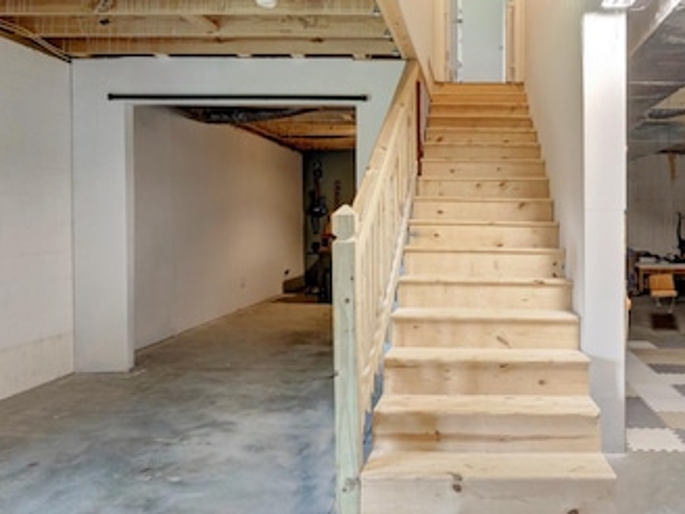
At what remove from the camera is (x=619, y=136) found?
3.19 metres

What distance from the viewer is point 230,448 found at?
3740mm

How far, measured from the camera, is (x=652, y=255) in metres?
10.1

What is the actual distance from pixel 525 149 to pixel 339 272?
317cm

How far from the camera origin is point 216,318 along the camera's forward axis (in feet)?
27.8

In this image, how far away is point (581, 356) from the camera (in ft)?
10.0

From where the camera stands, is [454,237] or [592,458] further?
[454,237]

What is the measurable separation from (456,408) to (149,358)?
4157 millimetres

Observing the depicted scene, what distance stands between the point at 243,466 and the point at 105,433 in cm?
115

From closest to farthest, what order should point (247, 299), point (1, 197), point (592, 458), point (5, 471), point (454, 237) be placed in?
point (592, 458) → point (5, 471) → point (454, 237) → point (1, 197) → point (247, 299)

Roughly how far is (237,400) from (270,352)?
1.65 meters

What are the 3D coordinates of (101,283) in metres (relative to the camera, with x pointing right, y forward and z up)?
(-2.03, 5.77, -0.21)

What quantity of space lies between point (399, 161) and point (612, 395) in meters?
1.99

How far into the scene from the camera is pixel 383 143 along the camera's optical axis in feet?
11.4

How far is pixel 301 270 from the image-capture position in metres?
11.7

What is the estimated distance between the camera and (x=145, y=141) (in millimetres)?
6898

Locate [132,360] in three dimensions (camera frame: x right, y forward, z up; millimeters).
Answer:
(-1799, 5893, -902)

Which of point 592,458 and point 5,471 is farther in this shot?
point 5,471

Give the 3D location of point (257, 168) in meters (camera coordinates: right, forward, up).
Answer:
(-1.23, 9.72, 1.38)

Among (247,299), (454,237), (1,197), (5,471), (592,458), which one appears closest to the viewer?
(592,458)

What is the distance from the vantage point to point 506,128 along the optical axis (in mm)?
5594

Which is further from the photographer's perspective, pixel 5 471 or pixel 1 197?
pixel 1 197

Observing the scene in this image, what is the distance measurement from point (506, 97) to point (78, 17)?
387 centimetres
